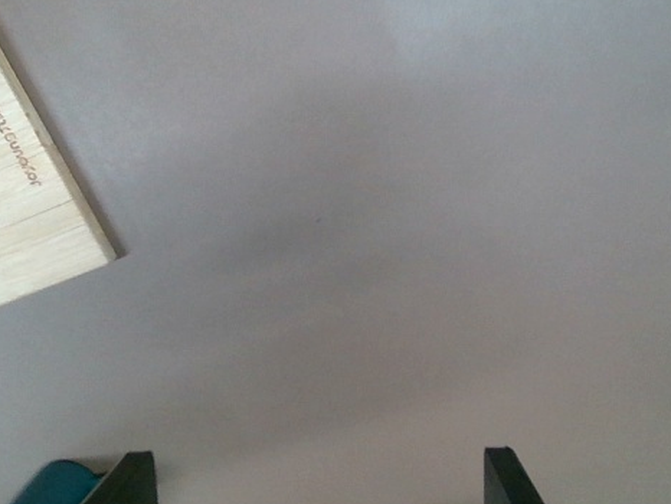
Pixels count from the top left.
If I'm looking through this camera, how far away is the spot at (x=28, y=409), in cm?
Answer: It's roughly 58.9 cm from the lens.
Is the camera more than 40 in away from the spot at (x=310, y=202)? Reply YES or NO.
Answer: NO
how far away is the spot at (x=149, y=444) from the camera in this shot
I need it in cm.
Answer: About 58.8 cm.
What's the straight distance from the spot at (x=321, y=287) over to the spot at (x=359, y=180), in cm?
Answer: 10.4 cm
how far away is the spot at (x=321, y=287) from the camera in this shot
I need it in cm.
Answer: I'd say 50.1 cm.
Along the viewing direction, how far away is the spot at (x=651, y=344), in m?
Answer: That's 0.483 m.
